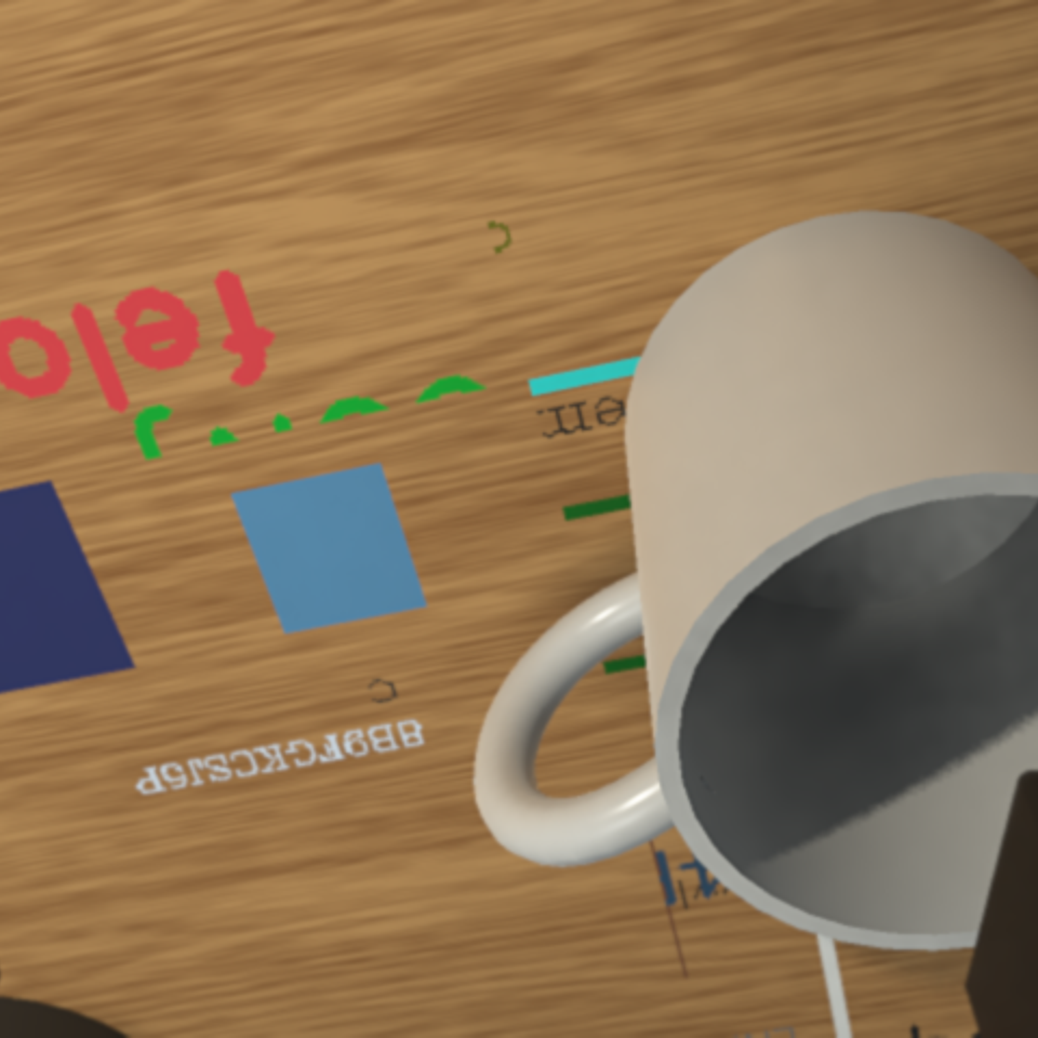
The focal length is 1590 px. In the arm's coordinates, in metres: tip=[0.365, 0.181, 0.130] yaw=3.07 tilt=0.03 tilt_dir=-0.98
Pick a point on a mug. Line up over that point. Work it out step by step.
Mug: at (894, 619)
Where the gripper would land: (513, 178)
Gap right in the image ≈ 0.070 m
Gap up in the image ≈ -0.076 m
Image right, in the arm's axes = (cos(yaw), sin(yaw)) = (cos(3.07), sin(3.07)) = (-0.997, 0.072)
Image up, in the arm's axes = (-sin(yaw), cos(yaw)) = (-0.072, -0.997)
Move = gap right · image right + gap up · image up = 0.070 · (-0.997, 0.072) + (-0.076) · (-0.072, -0.997) = (-0.064, 0.081) m
New position = tip + move = (0.365, 0.181) + (-0.064, 0.081) = (0.301, 0.262) m
Length of the move = √((-0.064)² + 0.081²) = 0.103 m
Lined up before the move (within 0.02 m)? 0.103 ≥ 0.02, so no
